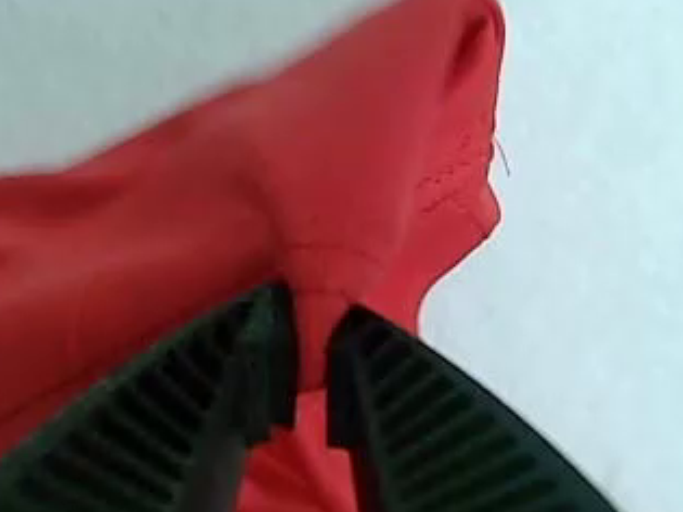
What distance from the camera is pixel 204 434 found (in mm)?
105

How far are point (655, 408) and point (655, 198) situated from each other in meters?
0.048

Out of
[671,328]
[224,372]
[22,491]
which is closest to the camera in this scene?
[22,491]

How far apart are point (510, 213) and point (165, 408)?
13.4 cm

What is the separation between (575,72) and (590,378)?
0.071m

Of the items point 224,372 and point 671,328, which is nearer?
point 224,372

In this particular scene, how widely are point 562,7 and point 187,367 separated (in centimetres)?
15.0

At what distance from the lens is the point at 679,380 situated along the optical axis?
0.226 m

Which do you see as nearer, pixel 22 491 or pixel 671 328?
pixel 22 491

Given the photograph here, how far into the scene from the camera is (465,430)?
106mm

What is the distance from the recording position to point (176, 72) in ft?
0.756

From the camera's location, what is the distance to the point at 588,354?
8.95 inches

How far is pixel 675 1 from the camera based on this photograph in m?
0.227

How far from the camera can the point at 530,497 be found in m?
0.095

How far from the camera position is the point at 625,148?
227 millimetres

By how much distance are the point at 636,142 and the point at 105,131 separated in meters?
0.125

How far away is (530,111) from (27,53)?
0.121m

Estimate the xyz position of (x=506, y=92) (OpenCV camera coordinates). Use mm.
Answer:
(39, -39, 228)

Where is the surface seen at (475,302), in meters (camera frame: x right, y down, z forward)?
(0.031, 0.011, 0.228)

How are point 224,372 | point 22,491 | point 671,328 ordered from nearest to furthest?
1. point 22,491
2. point 224,372
3. point 671,328

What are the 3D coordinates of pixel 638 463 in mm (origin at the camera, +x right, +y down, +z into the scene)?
(68, 47, 226)

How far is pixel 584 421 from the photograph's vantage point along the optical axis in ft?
0.745

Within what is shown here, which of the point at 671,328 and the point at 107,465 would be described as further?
the point at 671,328
